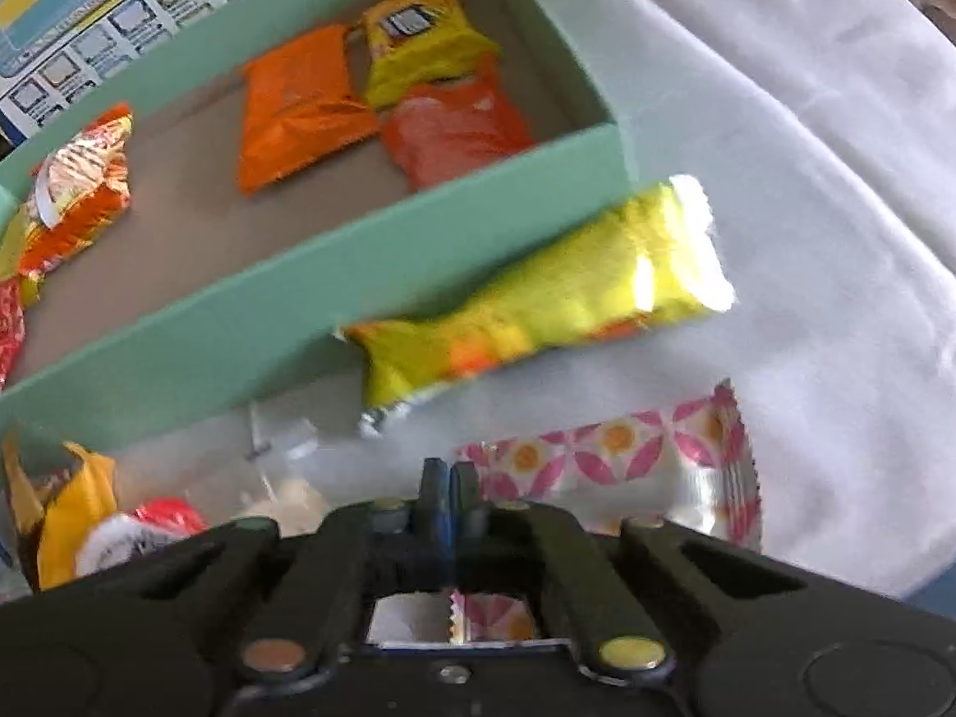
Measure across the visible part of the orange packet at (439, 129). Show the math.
True size: about 5.5 cm
Opposite edges: (387, 151), (509, 101)
Apparent size = sqrt((509 - 387)^2 + (151 - 101)^2) = 132 px
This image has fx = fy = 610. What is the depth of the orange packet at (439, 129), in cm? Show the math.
Distance = focal length * true size / apparent size = 610 * 5.5 / 132 = 25.4 cm
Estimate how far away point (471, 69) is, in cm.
26.6
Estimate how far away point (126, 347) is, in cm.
18.6
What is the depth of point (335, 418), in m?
0.200
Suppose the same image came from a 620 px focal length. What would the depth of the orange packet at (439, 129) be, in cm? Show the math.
Distance = focal length * true size / apparent size = 620 * 5.5 / 132 = 25.8 cm
